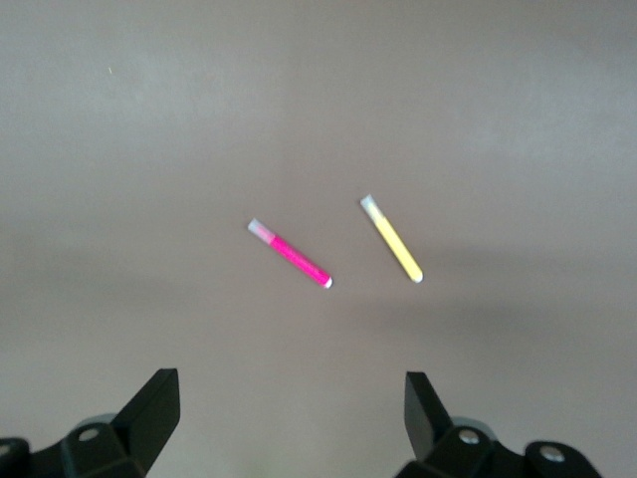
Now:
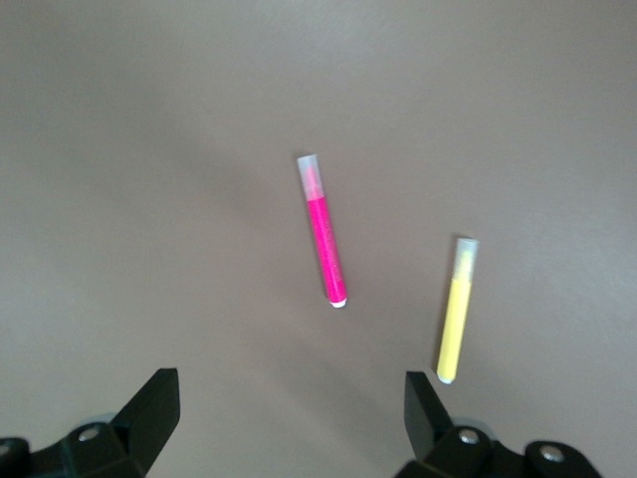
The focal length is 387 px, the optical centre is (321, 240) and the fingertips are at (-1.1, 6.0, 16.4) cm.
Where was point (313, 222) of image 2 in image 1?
[280, 252]
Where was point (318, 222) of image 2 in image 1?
[283, 250]
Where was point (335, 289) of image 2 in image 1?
[320, 277]
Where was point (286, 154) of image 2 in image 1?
[240, 229]
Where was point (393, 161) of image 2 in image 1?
[296, 191]
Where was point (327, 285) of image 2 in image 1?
[314, 278]
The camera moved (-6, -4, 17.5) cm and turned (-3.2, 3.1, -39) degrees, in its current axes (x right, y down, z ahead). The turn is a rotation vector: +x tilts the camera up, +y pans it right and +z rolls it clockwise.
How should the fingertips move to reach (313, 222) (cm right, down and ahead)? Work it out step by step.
Same point in image 1: (280, 252)
Lens distortion: small
Corrected for the turn = (280, 252) rotated by (3.2, -3.1, 39) degrees = (269, 196)
Parallax in x = 269 - 313 = -44 px
Pixels from centre = 269 - 321 = -52 px
Depth = (focal length × move right - pixels from centre × move ahead) / parallax = (387 × (-6) - (-52) × 17.5) / (-44) = (-2322 - (-910)) / (-44) = -1412 / (-44) = 32.1 cm
Right of the camera = (x - centre x) × depth / focal length = (313 - 321) × 32.1 / 387 = -0.7 cm
Down from the camera = (y - centre y) × depth / focal length = (222 - 240) × 32.1 / 387 = -1.5 cm
Offset = (right, down, depth) - fingertips = (-0.7, -1.5, 32.1) - (-1.1, 6.0, 16.4) = (0.4, -7.5, 15.7) cm
Would the fingertips close on that exact spot? no
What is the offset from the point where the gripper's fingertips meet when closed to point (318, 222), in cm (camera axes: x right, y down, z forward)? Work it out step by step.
Same point in image 1: (283, 250)
Lens distortion: small
Corrected for the turn = (283, 250) rotated by (3.2, -3.1, 39) degrees = (273, 197)
Parallax in x = 273 - 318 = -45 px
Pixels from centre = 273 - 321 = -48 px
Depth = (focal length × move right - pixels from centre × move ahead) / parallax = (387 × (-6) - (-48) × 17.5) / (-45) = (-2322 - (-840)) / (-45) = -1482 / (-45) = 32.9 cm
Right of the camera = (x - centre x) × depth / focal length = (318 - 321) × 32.9 / 387 = -0.3 cm
Down from the camera = (y - centre y) × depth / focal length = (222 - 240) × 32.9 / 387 = -1.5 cm
Offset = (right, down, depth) - fingertips = (-0.3, -1.5, 32.9) - (-1.1, 6.0, 16.4) = (0.8, -7.5, 16.5) cm
Would the fingertips close on that exact spot? no
